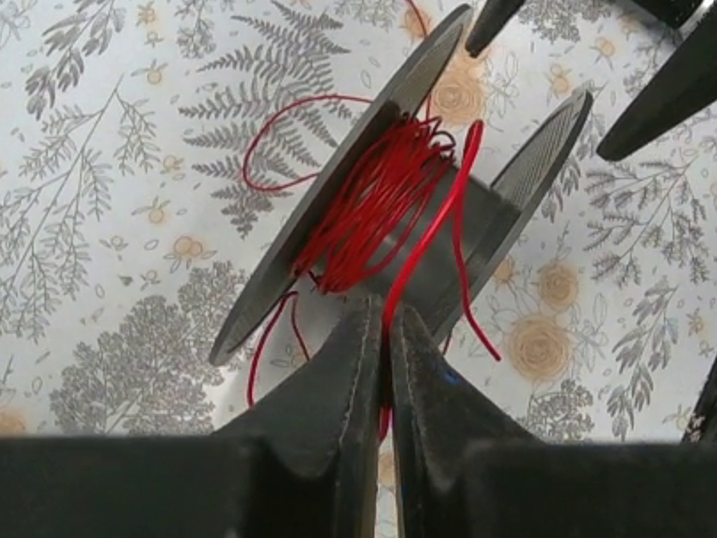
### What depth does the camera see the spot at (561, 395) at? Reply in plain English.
In camera coordinates, the spot at (561, 395) has a depth of 42.6 centimetres.

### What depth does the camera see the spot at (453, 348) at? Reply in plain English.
In camera coordinates, the spot at (453, 348) has a depth of 42.3 centimetres.

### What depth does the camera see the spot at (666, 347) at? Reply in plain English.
In camera coordinates, the spot at (666, 347) has a depth of 44.0 centimetres.

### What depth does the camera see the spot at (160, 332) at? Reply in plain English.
In camera coordinates, the spot at (160, 332) has a depth of 40.4 centimetres.

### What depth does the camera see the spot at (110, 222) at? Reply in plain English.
In camera coordinates, the spot at (110, 222) has a depth of 41.2 centimetres.

